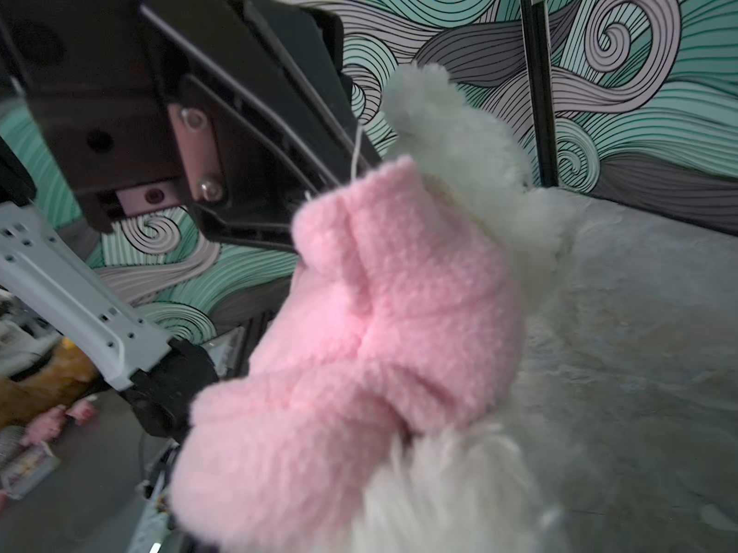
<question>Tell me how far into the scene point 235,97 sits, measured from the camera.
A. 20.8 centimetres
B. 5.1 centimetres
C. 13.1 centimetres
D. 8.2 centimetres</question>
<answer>D. 8.2 centimetres</answer>
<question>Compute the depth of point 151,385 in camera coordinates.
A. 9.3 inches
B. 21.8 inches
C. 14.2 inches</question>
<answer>C. 14.2 inches</answer>
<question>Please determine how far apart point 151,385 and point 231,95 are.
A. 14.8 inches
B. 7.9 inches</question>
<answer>A. 14.8 inches</answer>
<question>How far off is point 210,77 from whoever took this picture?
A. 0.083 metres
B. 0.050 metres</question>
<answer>A. 0.083 metres</answer>
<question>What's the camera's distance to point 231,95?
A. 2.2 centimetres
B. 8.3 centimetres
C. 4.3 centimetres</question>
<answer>B. 8.3 centimetres</answer>
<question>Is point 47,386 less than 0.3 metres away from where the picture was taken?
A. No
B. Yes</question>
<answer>A. No</answer>
